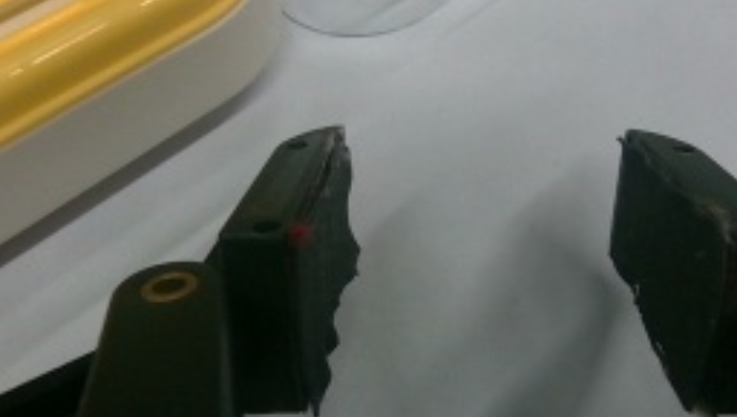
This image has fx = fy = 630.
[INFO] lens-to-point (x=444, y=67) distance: 5.3 in
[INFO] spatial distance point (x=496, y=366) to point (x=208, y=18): 3.0 in
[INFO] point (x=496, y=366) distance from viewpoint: 4.2 in
